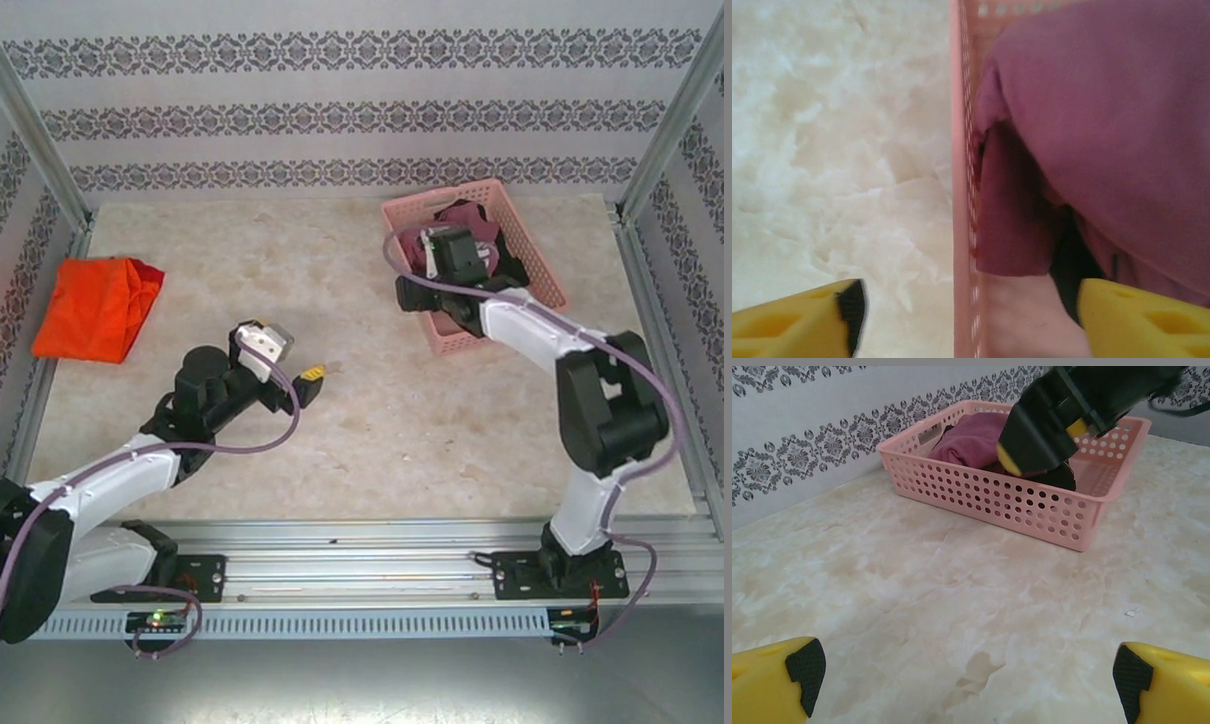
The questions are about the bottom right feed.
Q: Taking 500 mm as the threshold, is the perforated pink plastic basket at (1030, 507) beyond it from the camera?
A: no
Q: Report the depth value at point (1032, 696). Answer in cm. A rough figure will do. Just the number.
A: 24
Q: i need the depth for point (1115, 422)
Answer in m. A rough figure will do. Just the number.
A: 0.23
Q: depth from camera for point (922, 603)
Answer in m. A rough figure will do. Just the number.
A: 0.32
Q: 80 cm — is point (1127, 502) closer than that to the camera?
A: yes
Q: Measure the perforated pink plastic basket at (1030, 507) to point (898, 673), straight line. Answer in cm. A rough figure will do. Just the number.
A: 23
